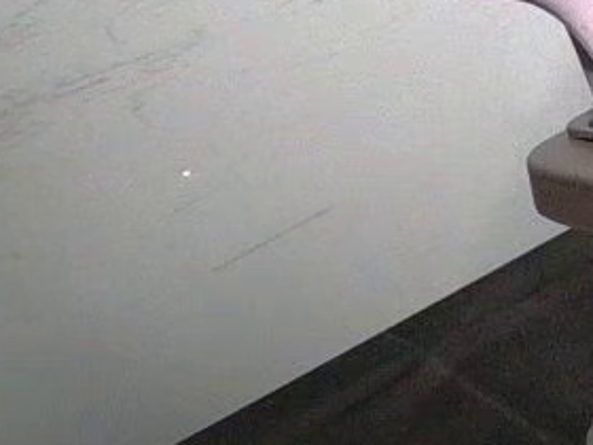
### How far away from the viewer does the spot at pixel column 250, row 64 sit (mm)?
717mm

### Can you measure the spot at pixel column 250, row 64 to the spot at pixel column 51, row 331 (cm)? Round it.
28cm

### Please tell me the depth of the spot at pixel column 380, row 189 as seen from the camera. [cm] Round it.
80cm

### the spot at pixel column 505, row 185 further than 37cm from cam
Yes

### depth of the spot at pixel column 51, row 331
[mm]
699mm

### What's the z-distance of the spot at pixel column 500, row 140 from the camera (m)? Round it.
0.84m

